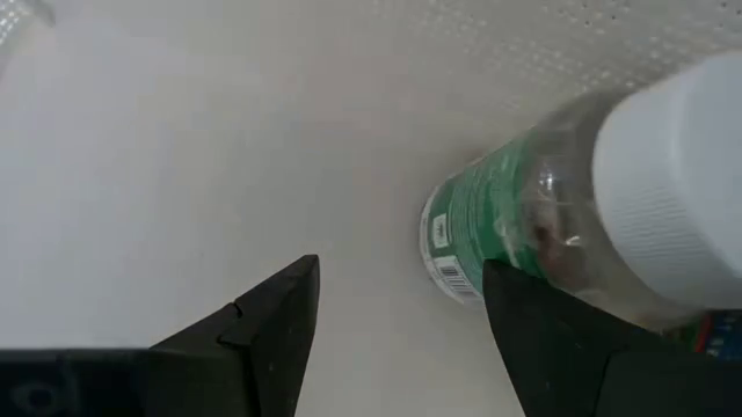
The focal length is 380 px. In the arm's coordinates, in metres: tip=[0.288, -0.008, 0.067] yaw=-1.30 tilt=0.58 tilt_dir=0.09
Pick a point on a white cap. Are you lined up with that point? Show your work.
White cap: pixel (668, 146)
Where the gripper would land: (379, 284)
Error right in the image ≈ 0.041 m
Error up in the image ≈ 0.022 m
Image right, in the arm's axes = (cos(yaw), sin(yaw)) = (cos(-1.30), sin(-1.30)) = (0.267, -0.964)
Image up, in the arm's axes = (-sin(yaw), cos(yaw)) = (0.964, 0.267)
Move = error right * image right + error up * image up = 0.041 * (0.267, -0.964) + 0.022 * (0.964, 0.267) = (0.032, -0.034) m
Target = tip + move = (0.288, -0.008) + (0.032, -0.034) = (0.320, -0.042) m
Distance to move = sqrt(0.032^2 + (-0.034)^2) = 0.047 m
Lined up (within 0.02 m)? 0.047 >= 0.02, so no
